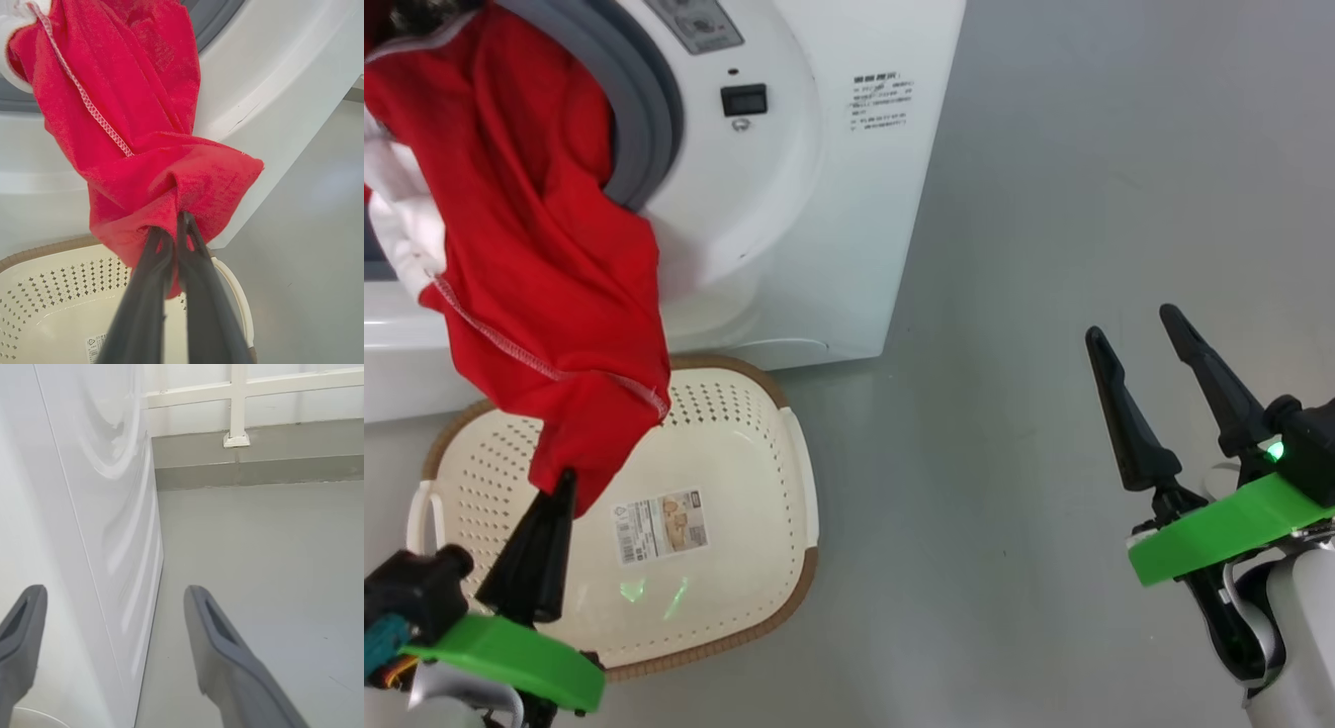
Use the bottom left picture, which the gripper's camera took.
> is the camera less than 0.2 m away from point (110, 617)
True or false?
False
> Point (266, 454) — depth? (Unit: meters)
0.944 m
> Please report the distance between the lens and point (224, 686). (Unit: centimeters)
8.0 cm
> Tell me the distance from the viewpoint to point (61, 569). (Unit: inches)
9.2 in
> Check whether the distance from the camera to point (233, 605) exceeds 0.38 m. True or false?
True
